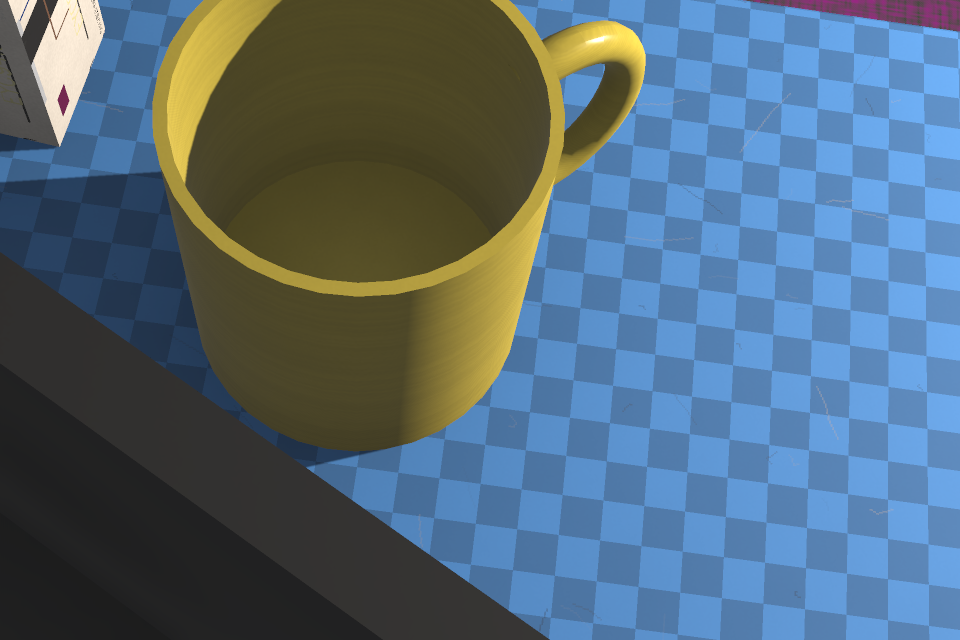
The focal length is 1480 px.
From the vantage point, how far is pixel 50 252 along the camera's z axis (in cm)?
39.4

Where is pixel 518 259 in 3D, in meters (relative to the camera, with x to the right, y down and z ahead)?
(0.008, -0.013, 0.316)

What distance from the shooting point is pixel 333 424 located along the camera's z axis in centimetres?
36.1

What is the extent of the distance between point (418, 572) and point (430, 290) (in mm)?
108

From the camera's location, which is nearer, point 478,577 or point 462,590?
point 462,590

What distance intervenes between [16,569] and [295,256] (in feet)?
0.348

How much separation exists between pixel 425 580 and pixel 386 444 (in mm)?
183

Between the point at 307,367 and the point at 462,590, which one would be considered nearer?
the point at 462,590

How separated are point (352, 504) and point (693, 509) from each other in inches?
7.76

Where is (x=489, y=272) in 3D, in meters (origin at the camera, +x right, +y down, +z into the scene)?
(0.002, -0.010, 0.305)

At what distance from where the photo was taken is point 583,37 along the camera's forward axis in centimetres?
33.4

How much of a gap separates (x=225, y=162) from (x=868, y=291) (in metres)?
0.178

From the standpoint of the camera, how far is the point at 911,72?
440 mm

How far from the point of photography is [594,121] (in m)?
0.377

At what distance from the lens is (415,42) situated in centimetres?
35.3

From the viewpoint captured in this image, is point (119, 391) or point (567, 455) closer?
point (119, 391)

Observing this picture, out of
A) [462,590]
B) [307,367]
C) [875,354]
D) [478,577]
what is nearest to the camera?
[462,590]

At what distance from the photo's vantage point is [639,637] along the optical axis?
1.198 ft

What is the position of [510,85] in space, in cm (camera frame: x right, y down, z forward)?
(0.7, -5.4, 33.9)

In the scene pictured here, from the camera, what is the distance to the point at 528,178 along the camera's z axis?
1.141 ft

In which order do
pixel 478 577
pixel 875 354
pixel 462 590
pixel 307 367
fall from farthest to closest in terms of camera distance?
pixel 875 354 → pixel 478 577 → pixel 307 367 → pixel 462 590

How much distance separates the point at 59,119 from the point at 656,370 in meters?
0.174

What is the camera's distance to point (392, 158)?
405 mm
